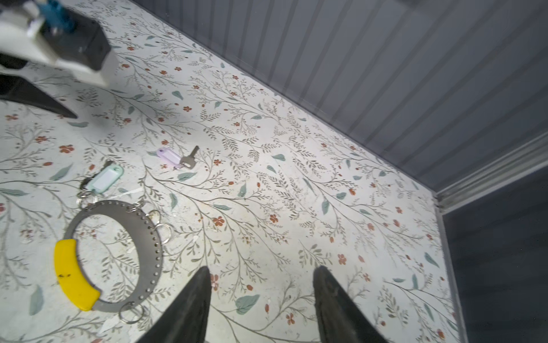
Distance of the lilac tag @ <170, 157> relative to the mint tag @ <103, 177>? Reply in plain English.
=> Roughly 9.2 centimetres.
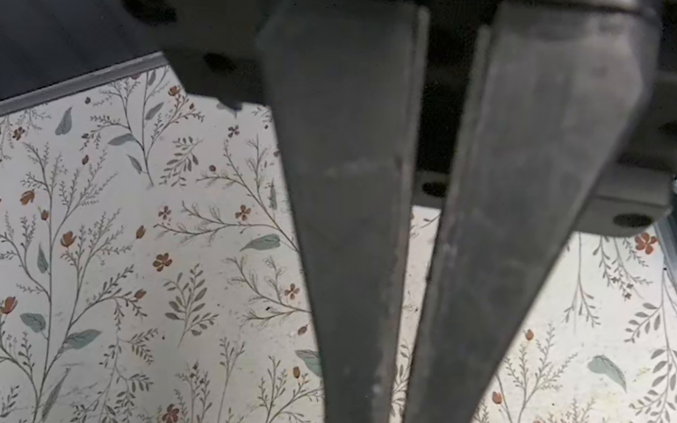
Distance of the table @ <34, 361> relative to pixel <288, 91>? Reply in plain English.
=> Roughly 51.0 centimetres.
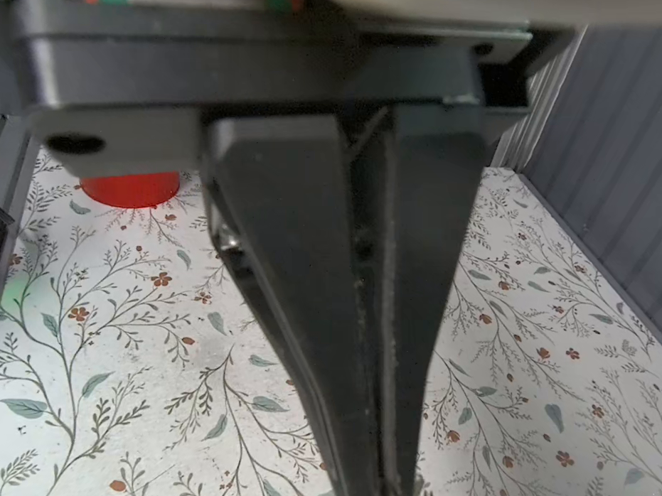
Distance of pixel <227, 257> relative to pixel <208, 396>? Reply in plain English.
=> Roughly 32.1 centimetres.
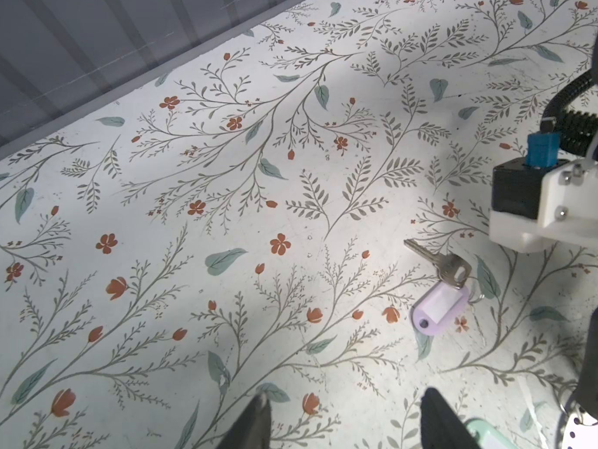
Distance of the lilac tag @ <439, 309> relative to pixel <396, 95>? Reply in plain English.
=> Roughly 20.3 centimetres.
